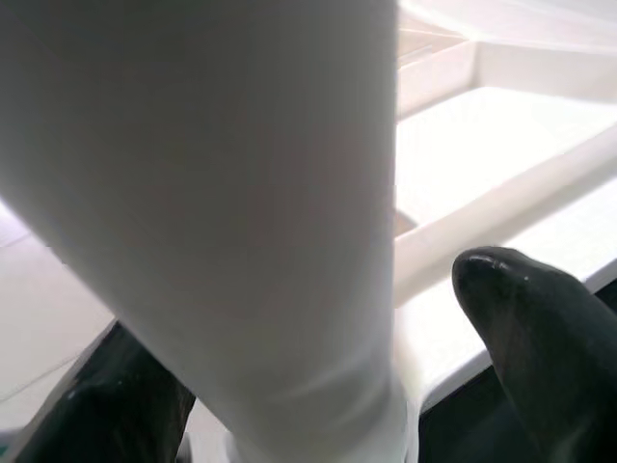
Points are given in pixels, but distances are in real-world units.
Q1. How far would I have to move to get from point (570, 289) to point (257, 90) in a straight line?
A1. 64 mm

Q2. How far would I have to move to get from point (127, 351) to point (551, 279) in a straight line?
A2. 77 mm

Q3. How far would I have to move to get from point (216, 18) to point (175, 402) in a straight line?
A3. 62 mm

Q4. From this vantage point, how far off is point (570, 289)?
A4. 70 mm

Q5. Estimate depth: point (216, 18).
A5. 45 mm

